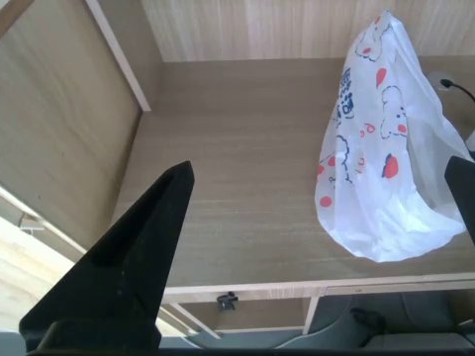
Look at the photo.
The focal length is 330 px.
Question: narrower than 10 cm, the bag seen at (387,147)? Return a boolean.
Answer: false

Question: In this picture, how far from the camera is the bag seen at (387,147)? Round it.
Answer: 39 cm

